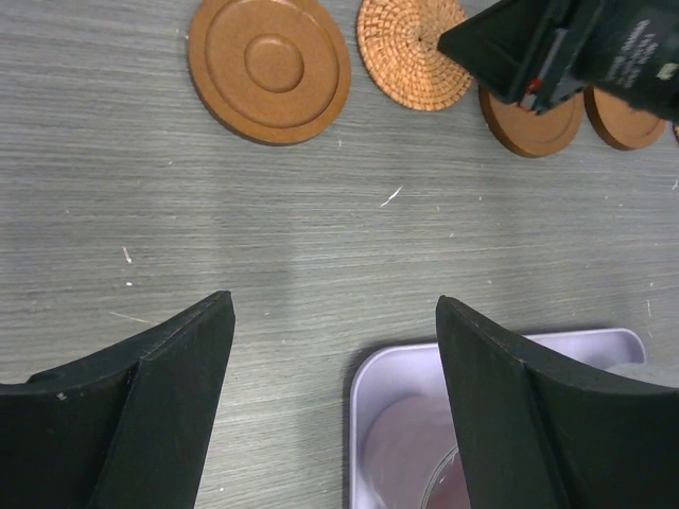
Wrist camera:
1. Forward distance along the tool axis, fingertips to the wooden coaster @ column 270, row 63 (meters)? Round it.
0.20 meters
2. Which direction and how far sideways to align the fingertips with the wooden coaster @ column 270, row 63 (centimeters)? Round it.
left by 5 centimeters
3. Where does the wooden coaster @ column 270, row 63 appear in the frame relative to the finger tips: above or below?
above
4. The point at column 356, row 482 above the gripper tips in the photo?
no
